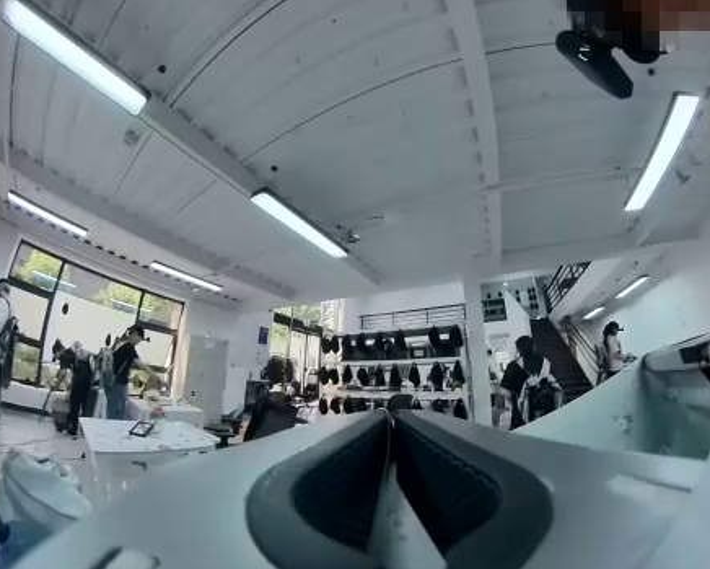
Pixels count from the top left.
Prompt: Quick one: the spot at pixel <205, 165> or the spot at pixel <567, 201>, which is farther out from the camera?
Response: The spot at pixel <567, 201>

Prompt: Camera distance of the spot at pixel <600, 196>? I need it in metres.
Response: ~1.79 meters

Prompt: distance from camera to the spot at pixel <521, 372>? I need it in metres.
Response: ~1.69 meters

